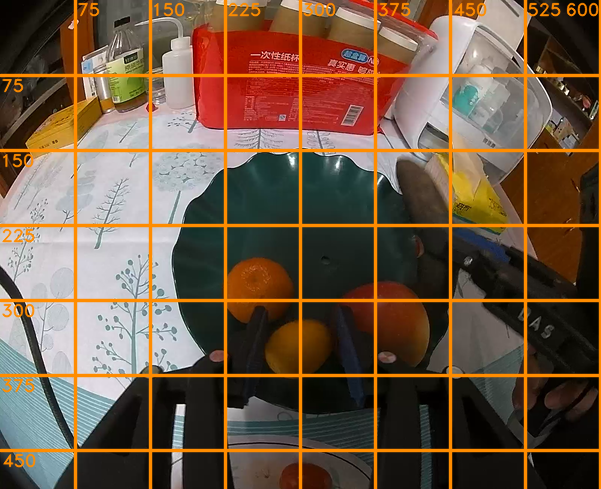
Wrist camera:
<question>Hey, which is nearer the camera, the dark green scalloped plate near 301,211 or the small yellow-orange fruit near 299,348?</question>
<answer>The small yellow-orange fruit is the nearer one.</answer>
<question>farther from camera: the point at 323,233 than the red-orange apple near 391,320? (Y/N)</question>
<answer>Y</answer>
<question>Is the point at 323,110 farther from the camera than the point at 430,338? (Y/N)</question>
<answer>Y</answer>
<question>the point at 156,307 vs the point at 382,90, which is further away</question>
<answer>The point at 382,90.</answer>
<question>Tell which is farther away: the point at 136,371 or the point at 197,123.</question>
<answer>The point at 197,123 is the more distant one.</answer>
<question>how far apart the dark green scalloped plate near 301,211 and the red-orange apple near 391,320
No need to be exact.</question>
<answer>They're about 14 cm apart.</answer>
